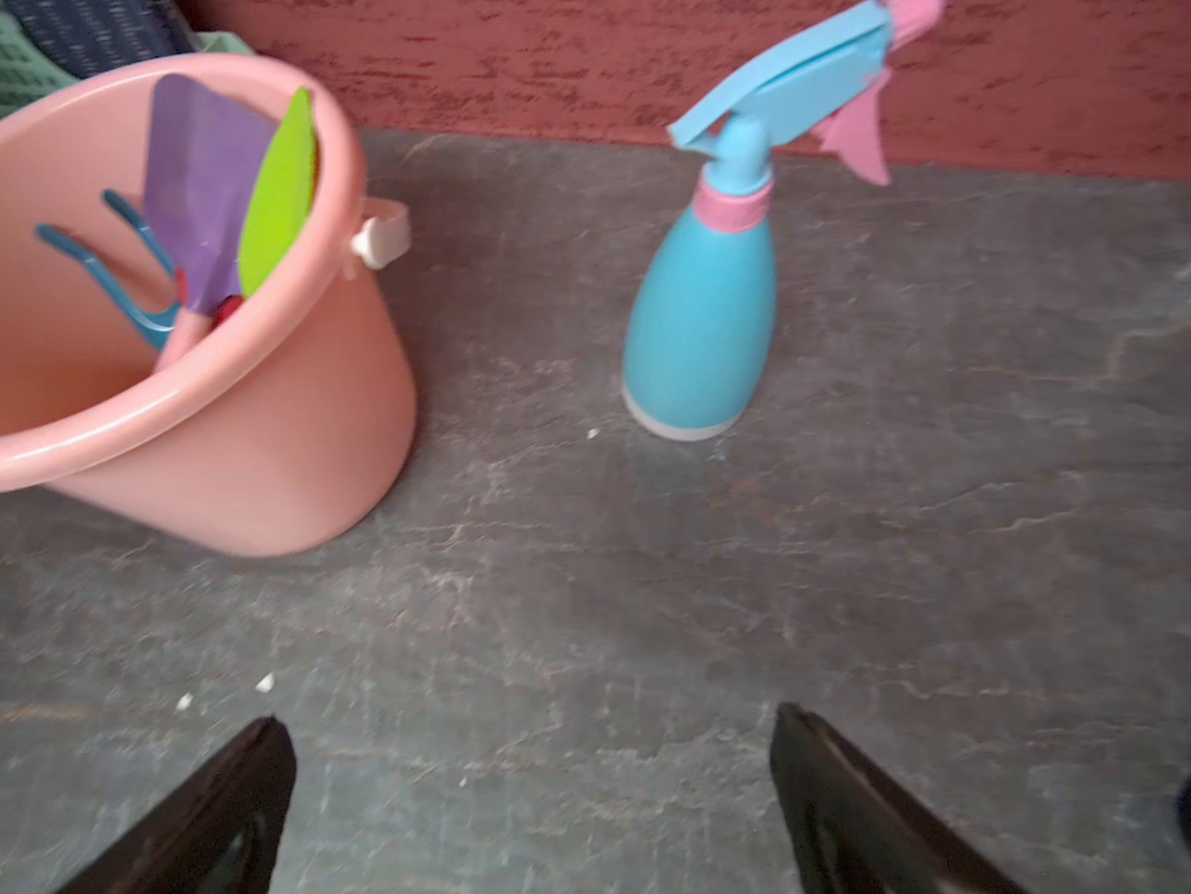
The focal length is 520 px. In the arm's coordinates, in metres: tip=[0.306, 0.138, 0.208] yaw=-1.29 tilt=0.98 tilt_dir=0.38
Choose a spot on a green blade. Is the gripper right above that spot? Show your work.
Green blade: pixel (286, 174)
Going straight down, the gripper lands at: (582, 758)
Offset right in the image ≈ -0.110 m
Offset up in the image ≈ 0.204 m
Image right, in the arm's axes = (cos(yaw), sin(yaw)) = (cos(-1.29), sin(-1.29)) = (0.277, -0.961)
Image up, in the arm's axes = (-sin(yaw), cos(yaw)) = (0.961, 0.277)
Move = offset right * image right + offset up * image up = -0.110 * (0.277, -0.961) + 0.204 * (0.961, 0.277) = (0.166, 0.162) m
Target = tip + move = (0.306, 0.138) + (0.166, 0.162) = (0.472, 0.300) m
Distance to move = sqrt(0.166^2 + 0.162^2) = 0.232 m
Lined up (within 0.02 m)? 0.232 >= 0.02, so no
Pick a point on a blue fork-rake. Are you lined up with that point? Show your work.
Blue fork-rake: pixel (153, 324)
Going straight down, the gripper lands at: (582, 758)
Offset right in the image ≈ -0.228 m
Offset up in the image ≈ 0.198 m
Image right, in the arm's axes = (cos(yaw), sin(yaw)) = (cos(-1.29), sin(-1.29)) = (0.277, -0.961)
Image up, in the arm's axes = (-sin(yaw), cos(yaw)) = (0.961, 0.277)
Move = offset right * image right + offset up * image up = -0.228 * (0.277, -0.961) + 0.198 * (0.961, 0.277) = (0.127, 0.274) m
Target = tip + move = (0.306, 0.138) + (0.127, 0.274) = (0.433, 0.412) m
Distance to move = sqrt(0.127^2 + 0.274^2) = 0.302 m
Lined up (within 0.02 m)? 0.302 >= 0.02, so no
